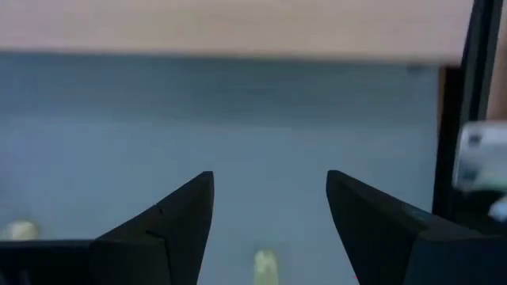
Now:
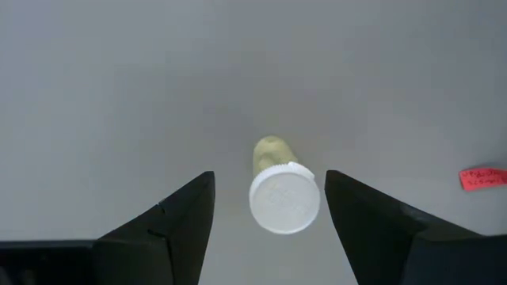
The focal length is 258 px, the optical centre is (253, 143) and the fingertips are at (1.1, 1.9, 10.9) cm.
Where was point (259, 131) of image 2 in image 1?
[256, 243]
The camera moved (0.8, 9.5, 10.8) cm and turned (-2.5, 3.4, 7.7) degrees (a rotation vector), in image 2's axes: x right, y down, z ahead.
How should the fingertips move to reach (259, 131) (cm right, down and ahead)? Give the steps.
Match in image 1: (256, 243)
Lens distortion: small
With the camera's turn undone = (256, 243) rotated by (2.5, -3.4, -7.7) degrees = (253, 230)
Parallax in y = 230 - 131 = 99 px
Pixels from centre = 230 - 143 = 87 px
Depth = (focal length * move down - pixels from centre * move ahead) / parallax = (258 * 9.5 - 87 * 10.8) / 99 = (2451 - 939.6) / 99 = 1511.4 / 99 = 15.3 cm
Right of the camera = (x - centre x) * depth / focal length = (259 - 253) * 15.3 / 258 = 0.4 cm
Down from the camera = (y - centre y) * depth / focal length = (131 - 143) * 15.3 / 258 = -0.7 cm
From the fingertips = (right, down, depth) - fingertips = (0.4, -0.7, 15.3) - (1.1, 1.9, 10.9) = (-0.7, -2.6, 4.4) cm
Between the fingers? no
